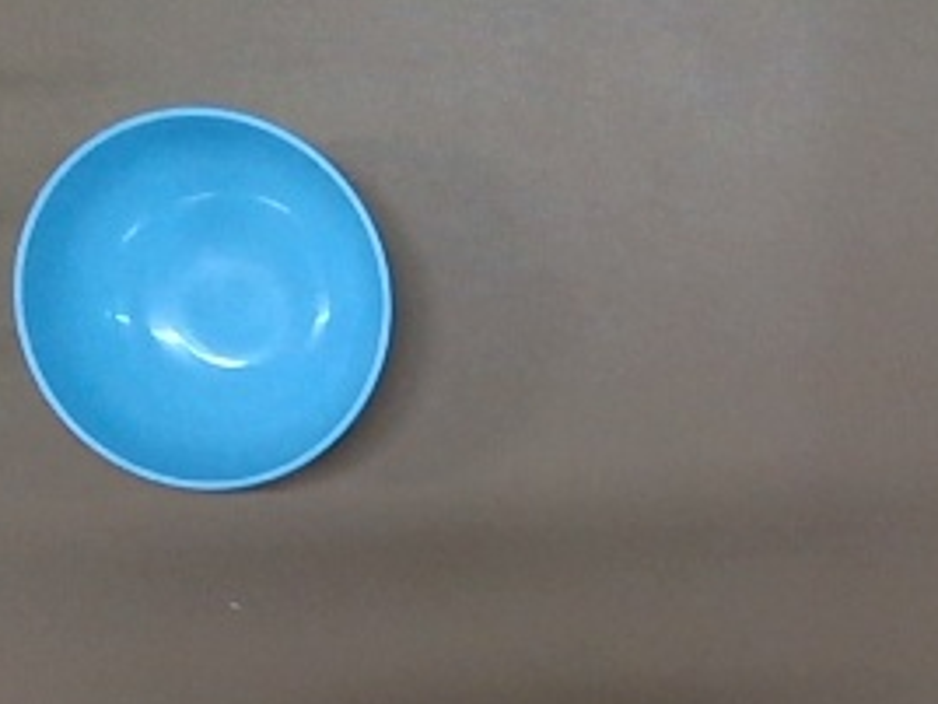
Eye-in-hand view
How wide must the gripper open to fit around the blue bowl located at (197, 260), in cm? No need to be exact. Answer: The blue bowl located at (197, 260): about 13 centimeters.
